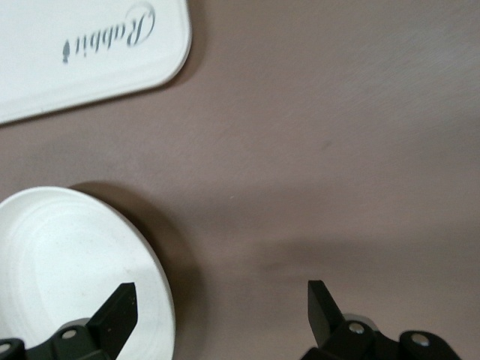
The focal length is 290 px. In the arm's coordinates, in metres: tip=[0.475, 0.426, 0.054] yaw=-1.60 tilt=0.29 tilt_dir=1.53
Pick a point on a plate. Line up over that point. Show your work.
Plate: at (67, 270)
Going straight down, the gripper lands at: (244, 257)
Error right in the picture ≈ -0.148 m
Error up in the picture ≈ -0.021 m
Picture right, in the arm's axes = (cos(yaw), sin(yaw)) = (cos(-1.60), sin(-1.60)) = (-0.029, -1.000)
Picture up, in the arm's axes = (-sin(yaw), cos(yaw)) = (1.000, -0.029)
Move = error right × picture right + error up × picture up = -0.148 × (-0.029, -1.000) + (-0.021) × (1.000, -0.029) = (-0.017, 0.149) m
Goal = tip + move = (0.475, 0.426) + (-0.017, 0.149) = (0.458, 0.575) m
Length of the move = √((-0.017)² + 0.149²) = 0.150 m
Lined up before the move (within 0.02 m)? 0.150 ≥ 0.02, so no
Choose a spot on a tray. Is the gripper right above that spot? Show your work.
Tray: at (82, 52)
Going straight down, the gripper lands at: (244, 257)
Error right in the picture ≈ -0.119 m
Error up in the picture ≈ 0.150 m
Picture right, in the arm's axes = (cos(yaw), sin(yaw)) = (cos(-1.60), sin(-1.60)) = (-0.029, -1.000)
Picture up, in the arm's axes = (-sin(yaw), cos(yaw)) = (1.000, -0.029)
Move = error right × picture right + error up × picture up = -0.119 × (-0.029, -1.000) + 0.150 × (1.000, -0.029) = (0.153, 0.115) m
Goal = tip + move = (0.475, 0.426) + (0.153, 0.115) = (0.628, 0.541) m
Length of the move = √(0.153² + 0.115²) = 0.191 m
Lined up (within 0.02 m)? 0.191 ≥ 0.02, so no
